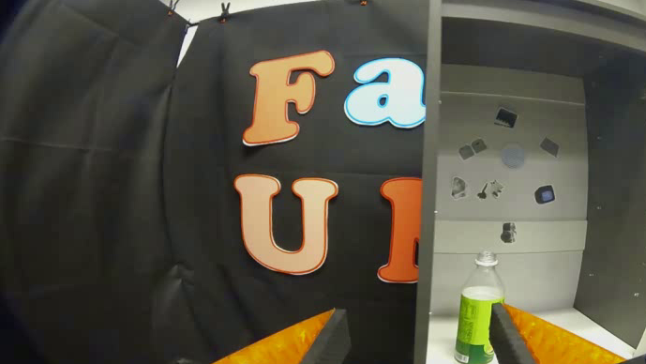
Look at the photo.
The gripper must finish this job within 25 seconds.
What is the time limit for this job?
25 seconds

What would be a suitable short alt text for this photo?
A gripper's view of colourful letters on black fabric beside an open grey cabinet holding a bottle.

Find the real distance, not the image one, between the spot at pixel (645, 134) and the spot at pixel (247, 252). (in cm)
110.6 cm

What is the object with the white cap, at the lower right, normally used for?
It is normally used for holding a drink.

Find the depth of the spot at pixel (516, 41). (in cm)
37.1 cm

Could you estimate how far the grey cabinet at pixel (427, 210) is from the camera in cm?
28.7 cm

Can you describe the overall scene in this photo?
Black fabric hangs on the left, decorated with large orange, peach, red and light blue letters. On the right is an open grey cabinet with a bottle with a green label inside and small dark pictures on its back panel. Two orange gripper fingers reach in from the bottom edge.

